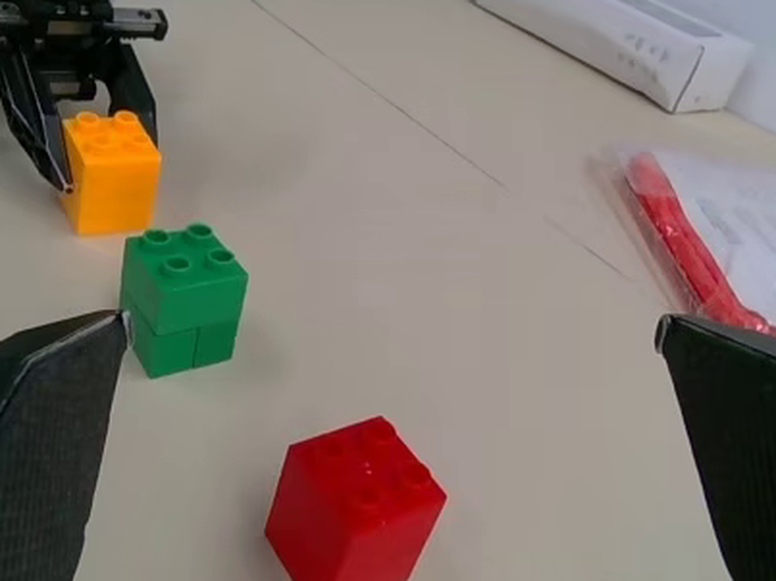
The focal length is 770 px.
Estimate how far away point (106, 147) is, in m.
0.295
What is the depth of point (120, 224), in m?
0.314
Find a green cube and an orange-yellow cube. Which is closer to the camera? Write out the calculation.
Green cube: pixel (185, 279), depth ≈ 24.1 cm
Orange-yellow cube: pixel (112, 151), depth ≈ 29.9 cm
Compare the depths: 24.1 < 29.9
Closer to the camera: green cube
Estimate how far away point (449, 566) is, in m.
0.221
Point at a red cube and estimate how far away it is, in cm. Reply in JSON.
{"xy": [355, 505], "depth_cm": 18.4}
